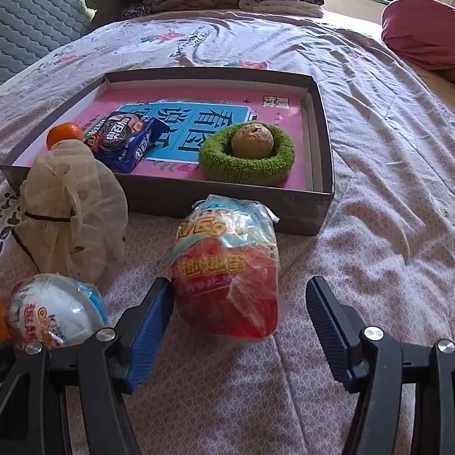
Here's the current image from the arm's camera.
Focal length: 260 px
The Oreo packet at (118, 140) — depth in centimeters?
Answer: about 19.5 cm
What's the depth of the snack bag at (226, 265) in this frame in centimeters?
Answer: about 10.2 cm
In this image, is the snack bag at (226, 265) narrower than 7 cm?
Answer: yes
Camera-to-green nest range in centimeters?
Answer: about 17.9 cm
